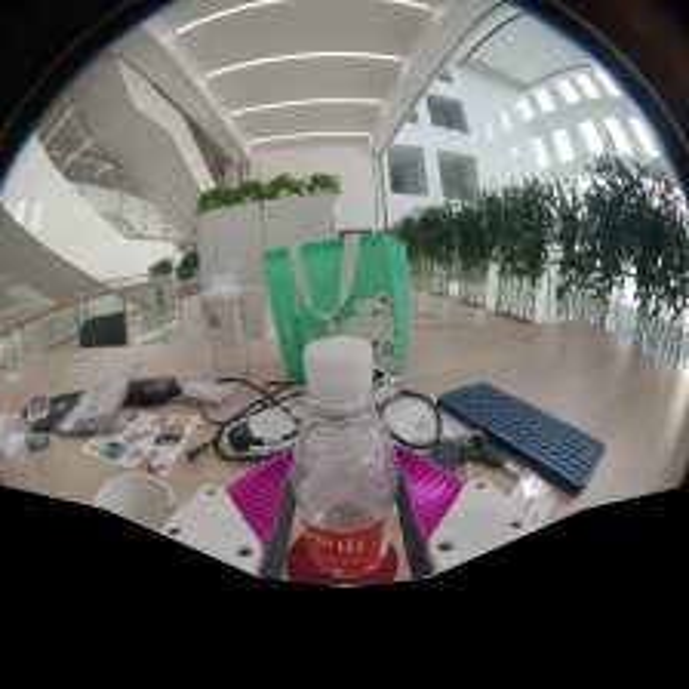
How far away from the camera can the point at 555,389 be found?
393mm

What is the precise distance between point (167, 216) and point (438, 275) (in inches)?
223.80

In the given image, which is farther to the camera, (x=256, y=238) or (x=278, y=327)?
(x=256, y=238)

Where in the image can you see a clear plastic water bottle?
(342, 462)

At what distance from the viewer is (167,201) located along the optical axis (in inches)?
164.81

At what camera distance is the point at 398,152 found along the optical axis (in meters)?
5.945

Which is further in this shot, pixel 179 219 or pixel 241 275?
pixel 179 219

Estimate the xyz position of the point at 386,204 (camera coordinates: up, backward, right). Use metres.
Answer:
(3.890, -6.796, 1.118)

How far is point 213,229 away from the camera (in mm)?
2447

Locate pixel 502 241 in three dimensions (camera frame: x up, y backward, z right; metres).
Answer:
(1.071, -2.334, 1.653)

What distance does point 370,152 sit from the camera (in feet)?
21.235

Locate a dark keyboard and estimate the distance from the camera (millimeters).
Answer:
(521, 432), 273 millimeters

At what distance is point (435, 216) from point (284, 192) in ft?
7.343

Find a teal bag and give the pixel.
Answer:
(333,293)

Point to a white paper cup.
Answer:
[133,493]

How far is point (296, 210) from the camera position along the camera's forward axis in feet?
8.207

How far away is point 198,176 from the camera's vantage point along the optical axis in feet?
16.068

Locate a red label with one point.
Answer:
[342,552]

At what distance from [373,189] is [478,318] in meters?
5.870

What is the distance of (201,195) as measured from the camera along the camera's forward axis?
2.333 metres

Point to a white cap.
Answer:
(342, 367)

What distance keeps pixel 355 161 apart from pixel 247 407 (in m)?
8.225
